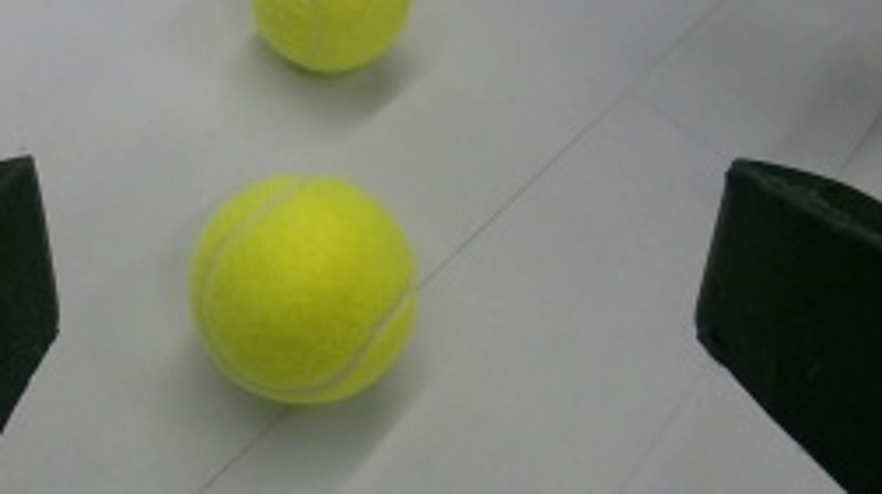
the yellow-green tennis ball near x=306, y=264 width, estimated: 2.4in.
